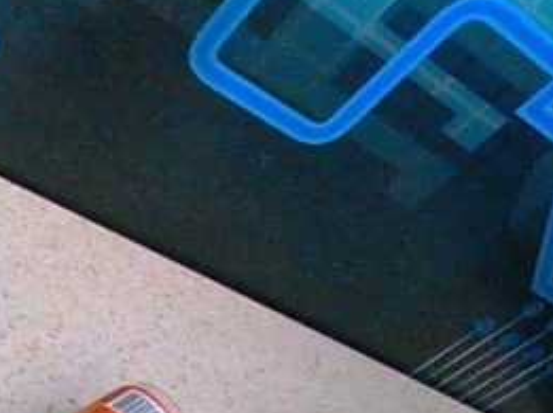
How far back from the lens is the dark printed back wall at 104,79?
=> ~21.4 in
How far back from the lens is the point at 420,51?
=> ~22.4 in
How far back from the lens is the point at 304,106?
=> ~23.0 in
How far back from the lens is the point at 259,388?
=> ~24.7 in
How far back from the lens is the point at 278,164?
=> ~24.2 in
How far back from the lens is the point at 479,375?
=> ~32.5 in
